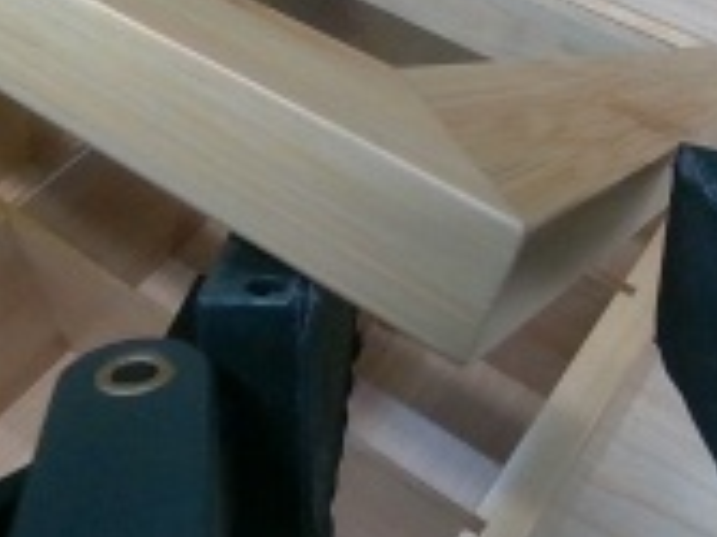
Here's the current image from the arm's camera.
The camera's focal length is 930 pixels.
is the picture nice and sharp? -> no, it's a bit soft and blurry, with little fine detail.
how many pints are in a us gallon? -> there are 8 pints in a us gallon.
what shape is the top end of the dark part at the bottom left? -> its top end is rounded, like an arch.
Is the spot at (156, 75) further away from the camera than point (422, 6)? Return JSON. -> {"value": false}
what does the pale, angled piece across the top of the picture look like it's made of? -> it looks like it's made of light wood with a visible grain.
